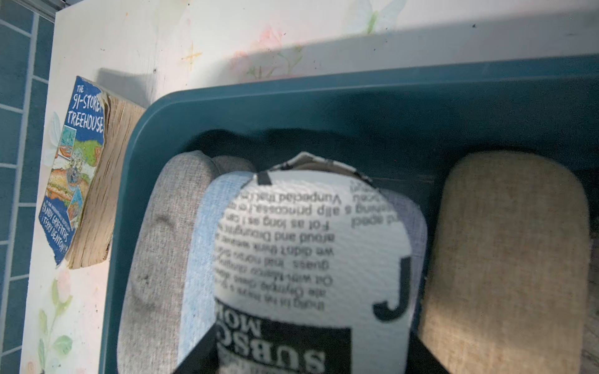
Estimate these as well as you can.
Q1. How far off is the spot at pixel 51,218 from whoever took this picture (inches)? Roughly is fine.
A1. It's about 11 in away.

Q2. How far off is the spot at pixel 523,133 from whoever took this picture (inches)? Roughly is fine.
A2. It's about 4 in away.

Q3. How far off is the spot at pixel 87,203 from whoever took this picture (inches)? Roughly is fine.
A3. It's about 9 in away.

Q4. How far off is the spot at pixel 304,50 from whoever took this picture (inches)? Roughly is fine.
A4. It's about 8 in away.

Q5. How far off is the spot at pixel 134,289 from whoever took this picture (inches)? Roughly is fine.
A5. It's about 6 in away.

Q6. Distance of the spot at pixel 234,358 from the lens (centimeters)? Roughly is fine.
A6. Depth: 6 cm.

